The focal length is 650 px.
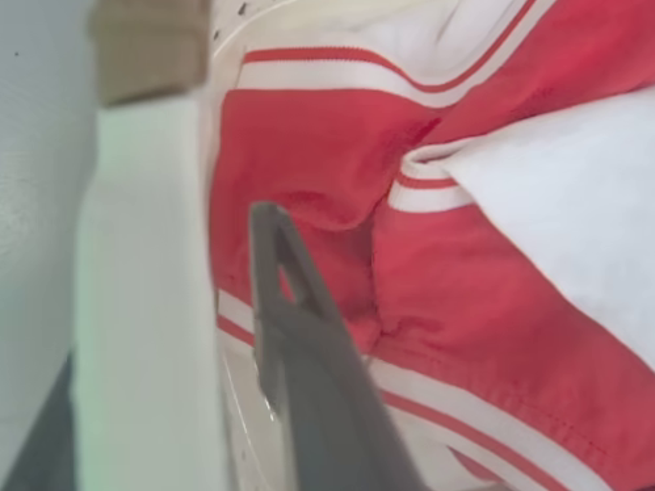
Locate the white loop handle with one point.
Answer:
(143, 254)

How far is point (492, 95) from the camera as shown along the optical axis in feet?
0.664

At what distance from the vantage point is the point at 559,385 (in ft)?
0.643

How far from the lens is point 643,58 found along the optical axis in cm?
20.6

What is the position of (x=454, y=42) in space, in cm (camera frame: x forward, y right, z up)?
(20.6, 4.0, 6.5)

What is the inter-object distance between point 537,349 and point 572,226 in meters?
0.037

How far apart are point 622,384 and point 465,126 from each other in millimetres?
85

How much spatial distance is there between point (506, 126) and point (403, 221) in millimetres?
43

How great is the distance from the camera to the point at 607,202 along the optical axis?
0.635 ft

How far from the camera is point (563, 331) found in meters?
0.199

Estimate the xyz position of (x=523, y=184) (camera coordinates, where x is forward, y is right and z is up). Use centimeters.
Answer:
(18.7, 5.3, 1.7)

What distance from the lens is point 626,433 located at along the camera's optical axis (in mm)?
195

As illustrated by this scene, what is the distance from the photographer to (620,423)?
0.640ft

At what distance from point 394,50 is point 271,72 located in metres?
0.039

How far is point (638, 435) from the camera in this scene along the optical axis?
7.68 inches
